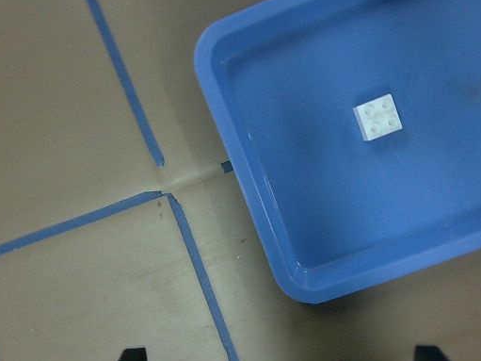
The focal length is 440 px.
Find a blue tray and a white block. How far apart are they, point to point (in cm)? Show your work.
Blue tray: pixel (352, 212), depth ≈ 42.1 cm
White block: pixel (376, 117), depth ≈ 39.1 cm
Difference in the image plane ≈ 8.8 cm
Depth difference = 42.1 - 39.1 = 3.0 cm
Distance = √(difference in the image plane² + depth difference²) = √(8.8² + 3.0²) = 9.3 cm
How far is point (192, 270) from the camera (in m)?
0.43
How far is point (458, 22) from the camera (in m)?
0.40
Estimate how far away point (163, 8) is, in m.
0.41
